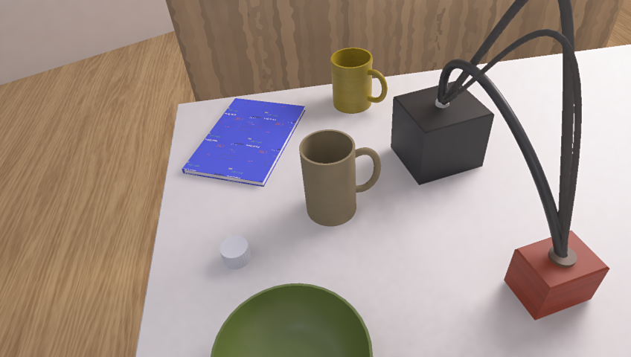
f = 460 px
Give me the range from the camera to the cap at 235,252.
22.8 inches

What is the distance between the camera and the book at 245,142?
30.1 inches

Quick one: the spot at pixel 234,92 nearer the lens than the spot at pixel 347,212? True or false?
false

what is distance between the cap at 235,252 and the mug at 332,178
6.1 inches

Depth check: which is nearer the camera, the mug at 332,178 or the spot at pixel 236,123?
the mug at 332,178

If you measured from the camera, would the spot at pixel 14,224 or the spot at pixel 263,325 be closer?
the spot at pixel 263,325

